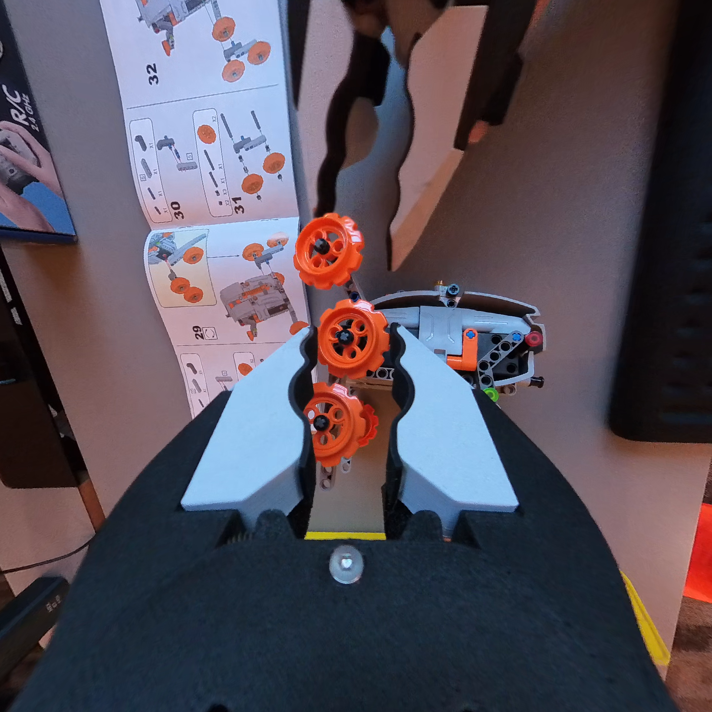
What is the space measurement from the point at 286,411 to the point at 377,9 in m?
0.180

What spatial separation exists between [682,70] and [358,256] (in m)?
0.218

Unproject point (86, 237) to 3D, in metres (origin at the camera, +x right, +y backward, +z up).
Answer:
(-0.227, -0.252, 0.099)

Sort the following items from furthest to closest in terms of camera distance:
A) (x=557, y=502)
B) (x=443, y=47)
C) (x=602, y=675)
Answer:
1. (x=443, y=47)
2. (x=557, y=502)
3. (x=602, y=675)

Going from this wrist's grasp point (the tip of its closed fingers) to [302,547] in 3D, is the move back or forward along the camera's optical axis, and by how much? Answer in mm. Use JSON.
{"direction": "back", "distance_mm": 100}

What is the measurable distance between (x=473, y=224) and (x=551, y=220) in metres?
0.053

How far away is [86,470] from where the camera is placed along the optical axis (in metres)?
0.332

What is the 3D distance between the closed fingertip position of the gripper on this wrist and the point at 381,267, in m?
0.099

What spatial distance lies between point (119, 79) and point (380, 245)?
0.728 ft

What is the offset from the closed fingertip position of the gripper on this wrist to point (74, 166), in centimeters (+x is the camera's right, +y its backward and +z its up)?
(-22.3, -8.5, 13.6)

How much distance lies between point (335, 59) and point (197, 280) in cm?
17.0

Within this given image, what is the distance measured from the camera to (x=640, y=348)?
0.696 ft

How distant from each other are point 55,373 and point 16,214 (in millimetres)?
151

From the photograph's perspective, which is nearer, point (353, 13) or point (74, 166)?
point (353, 13)

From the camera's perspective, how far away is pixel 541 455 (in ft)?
0.239

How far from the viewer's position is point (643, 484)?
25.3 cm

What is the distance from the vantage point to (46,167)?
23.1 cm

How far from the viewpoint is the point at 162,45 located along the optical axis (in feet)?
0.679

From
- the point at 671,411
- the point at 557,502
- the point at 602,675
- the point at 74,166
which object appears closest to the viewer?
the point at 602,675

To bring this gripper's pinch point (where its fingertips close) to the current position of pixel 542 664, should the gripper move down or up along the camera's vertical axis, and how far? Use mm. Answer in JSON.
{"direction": "down", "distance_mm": 56}

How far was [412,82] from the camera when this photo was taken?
0.122 metres

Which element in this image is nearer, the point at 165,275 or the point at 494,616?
the point at 494,616

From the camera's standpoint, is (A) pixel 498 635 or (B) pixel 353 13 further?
(B) pixel 353 13

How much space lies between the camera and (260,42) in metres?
0.201

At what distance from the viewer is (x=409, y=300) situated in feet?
0.614

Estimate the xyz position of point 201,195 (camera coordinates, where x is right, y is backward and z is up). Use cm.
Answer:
(-11.7, -22.7, 12.2)

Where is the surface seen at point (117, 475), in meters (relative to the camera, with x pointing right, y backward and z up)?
(-0.252, -0.316, -0.127)
